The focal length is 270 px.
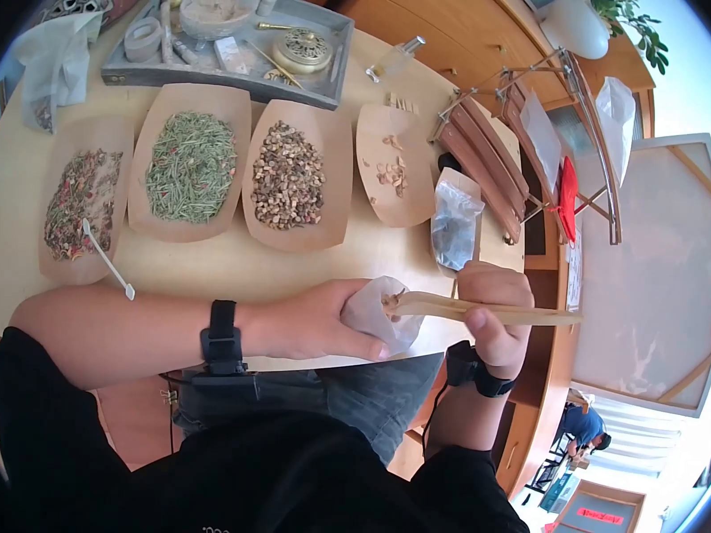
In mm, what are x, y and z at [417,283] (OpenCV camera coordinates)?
(93, 25, 399)

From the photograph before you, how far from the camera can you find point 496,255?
51.0 centimetres

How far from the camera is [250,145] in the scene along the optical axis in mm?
246

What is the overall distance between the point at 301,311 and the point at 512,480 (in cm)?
113.1

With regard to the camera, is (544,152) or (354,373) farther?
(354,373)

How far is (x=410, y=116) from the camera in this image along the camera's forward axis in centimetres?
37.7

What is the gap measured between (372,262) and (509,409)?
847mm

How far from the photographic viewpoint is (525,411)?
711mm

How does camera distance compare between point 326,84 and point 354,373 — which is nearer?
point 326,84

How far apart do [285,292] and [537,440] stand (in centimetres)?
105.1

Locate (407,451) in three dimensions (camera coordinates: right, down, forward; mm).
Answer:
(110, 402, 484)

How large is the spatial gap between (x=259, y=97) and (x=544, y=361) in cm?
94.2

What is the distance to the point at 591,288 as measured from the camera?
2.649 ft

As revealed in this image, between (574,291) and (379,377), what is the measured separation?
0.727 m

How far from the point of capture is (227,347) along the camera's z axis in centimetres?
20.7

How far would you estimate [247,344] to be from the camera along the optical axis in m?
0.218

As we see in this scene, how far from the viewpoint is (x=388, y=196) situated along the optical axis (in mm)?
363

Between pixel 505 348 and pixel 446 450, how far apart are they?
0.252 metres

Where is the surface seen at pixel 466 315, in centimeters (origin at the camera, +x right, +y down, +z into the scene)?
(8.6, 3.8, 19.7)

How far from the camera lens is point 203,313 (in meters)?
0.208
